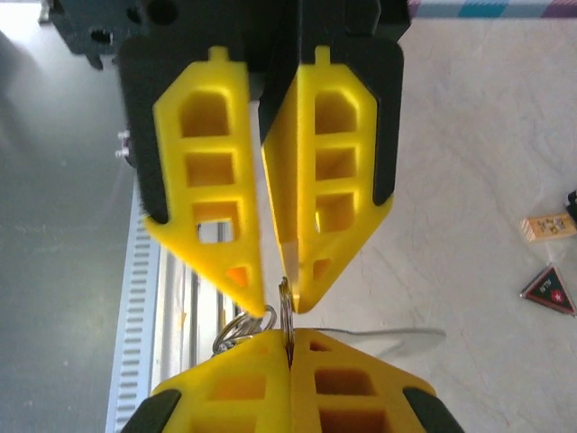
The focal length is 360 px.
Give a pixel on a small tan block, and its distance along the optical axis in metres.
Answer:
(548, 227), 0.456 metres

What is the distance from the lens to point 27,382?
365mm

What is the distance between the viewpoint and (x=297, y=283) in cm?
9.3

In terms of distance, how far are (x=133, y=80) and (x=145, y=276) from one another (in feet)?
1.253

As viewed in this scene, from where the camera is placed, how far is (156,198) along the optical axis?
3.06 inches

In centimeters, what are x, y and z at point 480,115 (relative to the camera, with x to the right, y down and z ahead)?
(30.4, -15.7, 54.3)

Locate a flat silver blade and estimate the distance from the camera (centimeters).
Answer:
[401, 340], 40.4 centimeters

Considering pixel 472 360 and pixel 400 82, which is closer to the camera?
pixel 400 82

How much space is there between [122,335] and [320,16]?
403mm

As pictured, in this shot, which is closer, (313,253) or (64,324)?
(313,253)

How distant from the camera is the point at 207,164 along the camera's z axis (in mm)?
82

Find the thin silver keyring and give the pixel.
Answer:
(286, 316)

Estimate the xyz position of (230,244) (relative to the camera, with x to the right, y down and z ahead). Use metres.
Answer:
(-0.013, 0.006, 0.084)

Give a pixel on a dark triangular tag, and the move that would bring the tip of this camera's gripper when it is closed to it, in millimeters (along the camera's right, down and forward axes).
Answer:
(548, 290), offset (322, 54, 336)

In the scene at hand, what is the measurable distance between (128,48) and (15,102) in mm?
575

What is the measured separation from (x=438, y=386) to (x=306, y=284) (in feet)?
1.236

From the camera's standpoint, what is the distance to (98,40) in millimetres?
87

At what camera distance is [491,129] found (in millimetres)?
533

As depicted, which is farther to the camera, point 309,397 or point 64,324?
point 64,324

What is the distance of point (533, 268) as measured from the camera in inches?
17.60

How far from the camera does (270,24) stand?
93 millimetres
